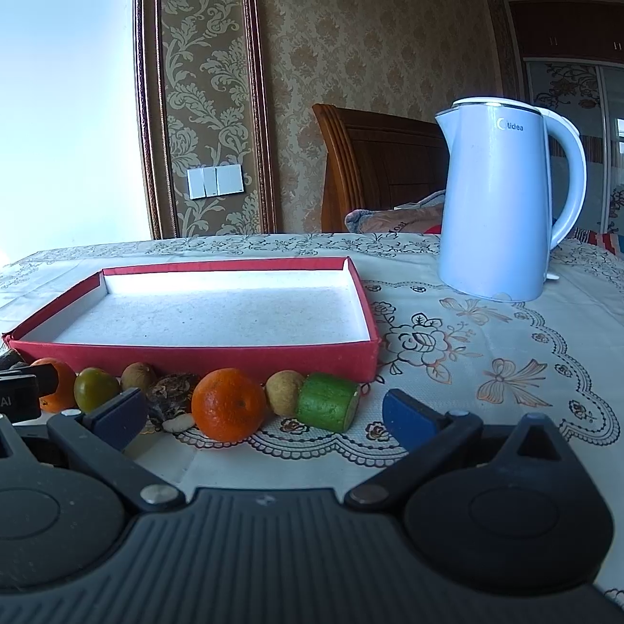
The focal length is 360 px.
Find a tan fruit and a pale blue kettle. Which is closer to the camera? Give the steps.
Tan fruit: pixel (284, 393), depth: about 20.4 cm
Pale blue kettle: pixel (498, 201), depth: about 31.8 cm
Depths: 20.4 < 31.8
Answer: tan fruit
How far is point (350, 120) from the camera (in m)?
1.18
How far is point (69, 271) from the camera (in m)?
0.57
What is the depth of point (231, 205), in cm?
106.6
